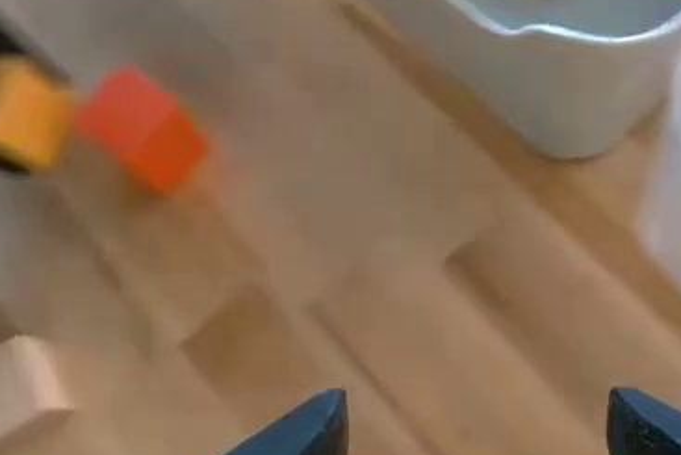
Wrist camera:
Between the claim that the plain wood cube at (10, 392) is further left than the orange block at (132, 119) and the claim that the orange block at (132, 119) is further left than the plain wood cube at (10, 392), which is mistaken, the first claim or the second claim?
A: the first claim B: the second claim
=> B
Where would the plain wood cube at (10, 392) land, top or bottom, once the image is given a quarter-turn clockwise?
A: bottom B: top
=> B
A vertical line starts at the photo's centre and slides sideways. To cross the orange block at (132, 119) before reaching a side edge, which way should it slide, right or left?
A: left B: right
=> A
